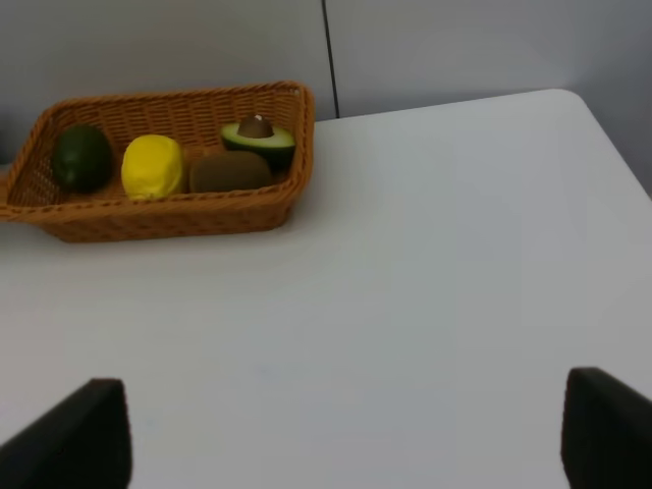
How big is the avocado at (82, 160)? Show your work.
Actual size ≈ 7.3 cm
Endpoints: (82, 124), (82, 192)
Size in pixels = 192 - 124 = 68 px
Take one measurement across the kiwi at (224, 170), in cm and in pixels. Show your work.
Actual size ≈ 7.5 cm
Endpoints: (189, 174), (267, 167)
Size in pixels = √((267 - 189)² + (174 - 167)²) = 78 px
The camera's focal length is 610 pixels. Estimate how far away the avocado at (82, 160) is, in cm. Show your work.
Depth = focal length × actual size / size in pixels = 610 × 7.3 / 68 = 65.5 cm
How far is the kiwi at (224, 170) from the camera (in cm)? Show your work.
Depth = focal length × actual size / size in pixels = 610 × 7.5 / 78 = 58.7 cm
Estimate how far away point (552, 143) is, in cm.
64.6
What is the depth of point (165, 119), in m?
0.700
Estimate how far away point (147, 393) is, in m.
0.488
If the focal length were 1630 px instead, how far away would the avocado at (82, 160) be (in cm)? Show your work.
Depth = focal length × actual size / size in pixels = 1630 × 7.3 / 68 = 175.0 cm
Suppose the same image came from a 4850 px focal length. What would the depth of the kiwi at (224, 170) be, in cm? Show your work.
Depth = focal length × actual size / size in pixels = 4850 × 7.5 / 78 = 466.3 cm
